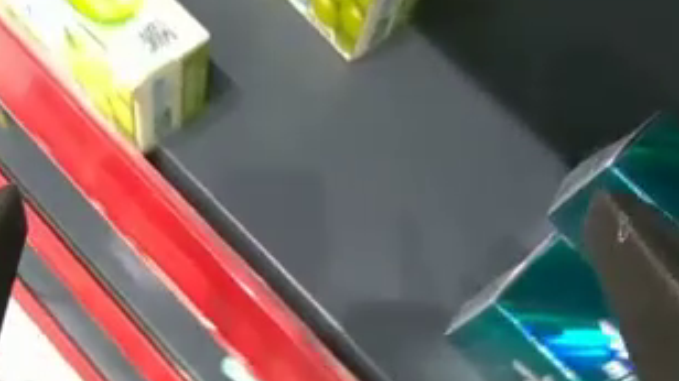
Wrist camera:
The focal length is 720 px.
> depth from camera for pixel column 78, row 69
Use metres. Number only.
0.276
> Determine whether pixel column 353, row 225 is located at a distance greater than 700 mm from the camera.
no
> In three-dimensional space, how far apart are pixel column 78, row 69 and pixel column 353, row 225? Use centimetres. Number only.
12.7
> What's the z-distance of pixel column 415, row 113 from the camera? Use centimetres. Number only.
33.2
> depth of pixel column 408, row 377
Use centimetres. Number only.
27.7
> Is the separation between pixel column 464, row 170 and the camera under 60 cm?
yes
